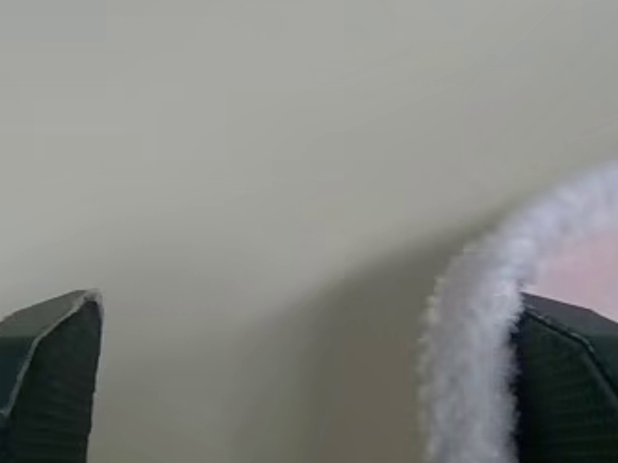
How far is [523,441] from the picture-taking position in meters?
0.085

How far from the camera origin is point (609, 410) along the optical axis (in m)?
0.073

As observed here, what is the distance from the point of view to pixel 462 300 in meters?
0.095

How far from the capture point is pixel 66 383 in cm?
8.3

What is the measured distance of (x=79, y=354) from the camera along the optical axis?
0.291 feet

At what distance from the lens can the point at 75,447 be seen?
8.5cm

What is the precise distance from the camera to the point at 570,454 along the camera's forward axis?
0.078 metres
